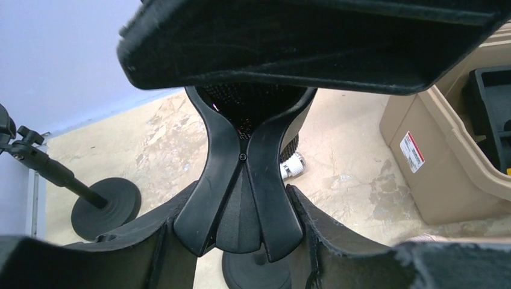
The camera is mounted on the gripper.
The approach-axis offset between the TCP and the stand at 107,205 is 5 inches.
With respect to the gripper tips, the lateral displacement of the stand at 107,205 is 9 inches to the left.
